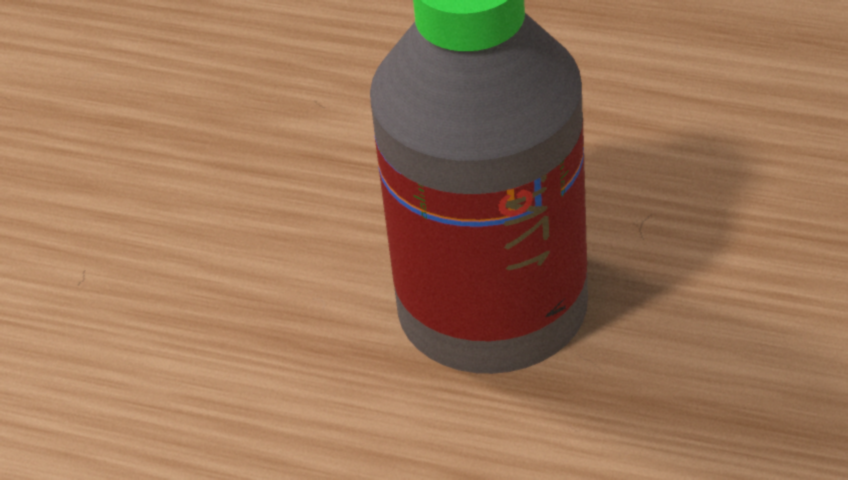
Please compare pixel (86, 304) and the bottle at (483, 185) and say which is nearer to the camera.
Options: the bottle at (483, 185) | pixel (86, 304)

the bottle at (483, 185)

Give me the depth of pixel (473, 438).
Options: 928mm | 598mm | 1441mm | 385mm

598mm

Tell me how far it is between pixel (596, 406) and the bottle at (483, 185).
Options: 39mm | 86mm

86mm

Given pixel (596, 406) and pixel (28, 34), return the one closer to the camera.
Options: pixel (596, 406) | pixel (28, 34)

pixel (596, 406)

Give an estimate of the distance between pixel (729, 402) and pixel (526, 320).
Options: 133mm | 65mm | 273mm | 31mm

65mm

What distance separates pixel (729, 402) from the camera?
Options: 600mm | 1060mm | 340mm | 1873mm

600mm

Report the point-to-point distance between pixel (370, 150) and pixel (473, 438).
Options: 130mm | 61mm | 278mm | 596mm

130mm

